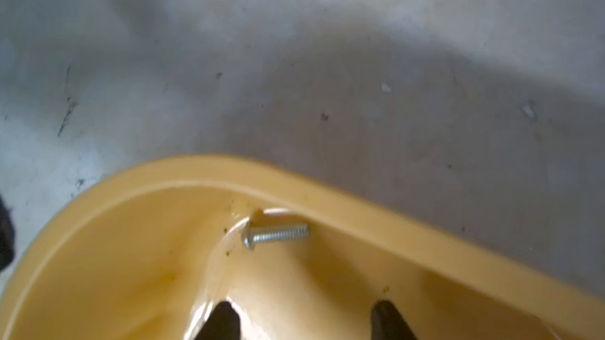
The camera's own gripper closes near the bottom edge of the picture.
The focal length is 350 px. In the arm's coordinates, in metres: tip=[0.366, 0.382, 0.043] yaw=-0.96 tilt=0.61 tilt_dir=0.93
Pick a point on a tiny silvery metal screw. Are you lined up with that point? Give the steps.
Tiny silvery metal screw: pixel (280, 231)
Going straight down, the gripper lands at: (314, 292)
Offset right in the image: about -0.011 m
Offset up in the image: about 0.019 m
Image right, in the arm's axes = (cos(yaw), sin(yaw)) = (cos(-0.96), sin(-0.96)) = (0.574, -0.819)
Image up, in the arm's axes = (-sin(yaw), cos(yaw)) = (0.819, 0.574)
Move = offset right * image right + offset up * image up = -0.011 * (0.574, -0.819) + 0.019 * (0.819, 0.574) = (0.009, 0.020) m
Target = tip + move = (0.366, 0.382) + (0.009, 0.020) = (0.375, 0.402) m
Length of the move = sqrt(0.009^2 + 0.020^2) = 0.022 m
Lined up (within 0.02 m)? 0.022 >= 0.02, so no
